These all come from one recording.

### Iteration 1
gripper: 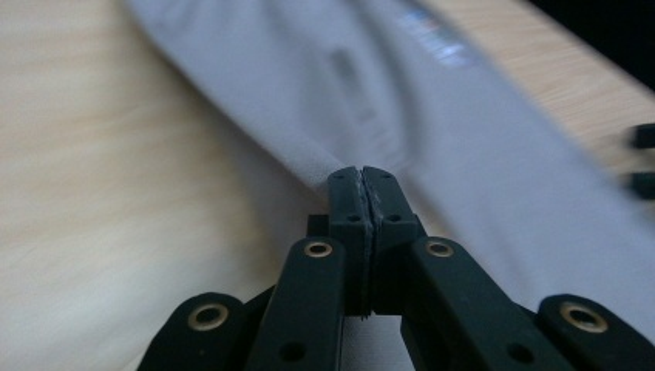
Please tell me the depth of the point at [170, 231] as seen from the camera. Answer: 185 millimetres
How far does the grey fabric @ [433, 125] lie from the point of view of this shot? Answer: 280 millimetres
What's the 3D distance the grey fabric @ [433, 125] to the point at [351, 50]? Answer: 100 millimetres
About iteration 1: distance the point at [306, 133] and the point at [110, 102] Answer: 137 millimetres
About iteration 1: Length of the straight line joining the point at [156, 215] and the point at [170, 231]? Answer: 13 millimetres

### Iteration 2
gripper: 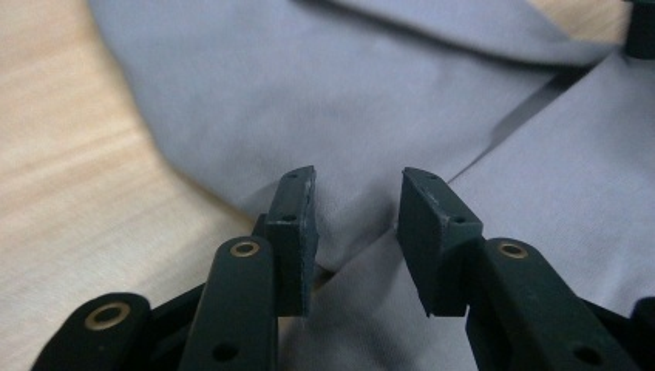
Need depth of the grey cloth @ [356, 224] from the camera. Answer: 106 millimetres
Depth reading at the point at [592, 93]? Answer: 144 millimetres
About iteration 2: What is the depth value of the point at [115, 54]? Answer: 129 millimetres
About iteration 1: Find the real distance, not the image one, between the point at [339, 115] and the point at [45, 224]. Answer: 189 millimetres

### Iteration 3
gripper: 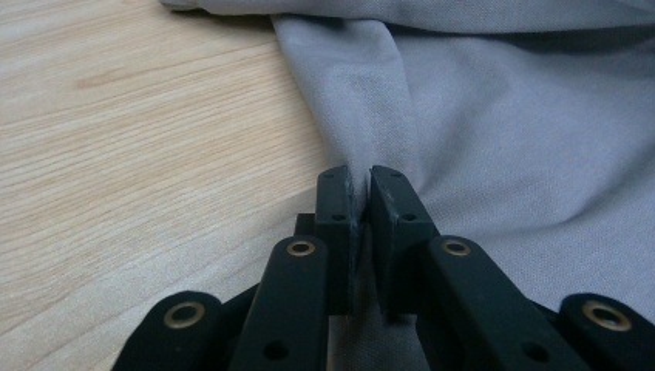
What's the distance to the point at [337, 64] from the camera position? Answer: 140 millimetres

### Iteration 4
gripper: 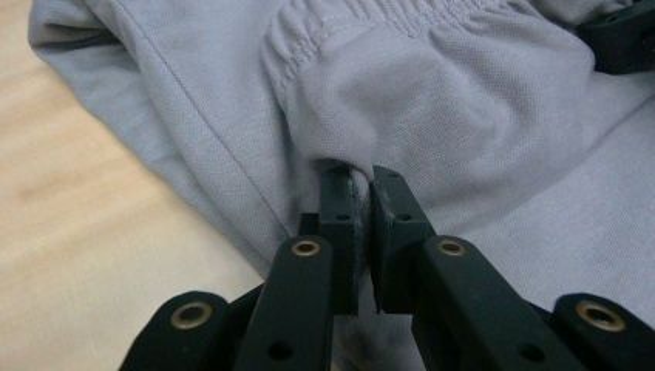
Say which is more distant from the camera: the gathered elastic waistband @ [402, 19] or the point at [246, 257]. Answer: the gathered elastic waistband @ [402, 19]
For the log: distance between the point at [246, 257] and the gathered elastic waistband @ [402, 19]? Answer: 117 millimetres
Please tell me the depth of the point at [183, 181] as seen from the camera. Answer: 113 millimetres
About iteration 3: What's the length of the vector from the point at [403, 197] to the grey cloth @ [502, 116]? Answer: 75 millimetres

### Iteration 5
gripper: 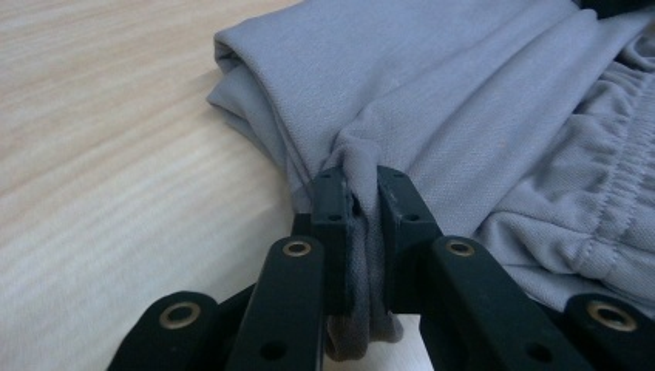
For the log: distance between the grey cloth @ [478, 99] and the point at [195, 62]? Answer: 124 millimetres
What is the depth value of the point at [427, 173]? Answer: 112 millimetres
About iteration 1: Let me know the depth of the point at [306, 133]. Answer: 236 millimetres
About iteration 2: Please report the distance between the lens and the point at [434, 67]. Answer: 155 millimetres
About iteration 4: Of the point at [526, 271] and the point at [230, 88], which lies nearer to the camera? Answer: the point at [526, 271]
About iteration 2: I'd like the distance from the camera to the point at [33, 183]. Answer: 114 millimetres
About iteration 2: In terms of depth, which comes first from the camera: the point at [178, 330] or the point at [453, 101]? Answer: the point at [178, 330]
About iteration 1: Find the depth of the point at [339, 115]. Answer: 251 millimetres
